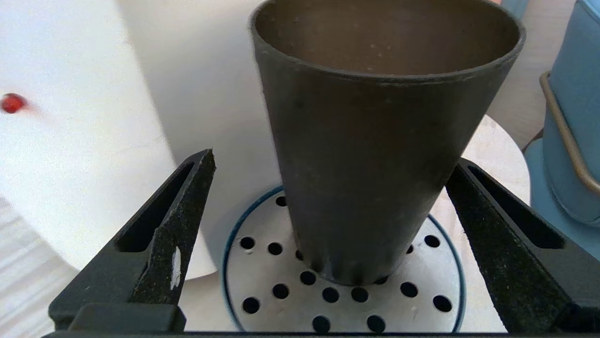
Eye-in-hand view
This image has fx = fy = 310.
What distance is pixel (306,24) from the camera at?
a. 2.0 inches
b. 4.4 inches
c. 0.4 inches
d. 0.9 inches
b. 4.4 inches
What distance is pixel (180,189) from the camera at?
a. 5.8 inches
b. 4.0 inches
b. 4.0 inches
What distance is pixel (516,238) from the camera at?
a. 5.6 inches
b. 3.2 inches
b. 3.2 inches
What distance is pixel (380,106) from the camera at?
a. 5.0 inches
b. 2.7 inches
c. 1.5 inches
b. 2.7 inches
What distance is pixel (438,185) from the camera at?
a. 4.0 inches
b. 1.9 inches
a. 4.0 inches
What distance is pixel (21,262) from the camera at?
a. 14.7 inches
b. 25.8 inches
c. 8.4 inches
c. 8.4 inches
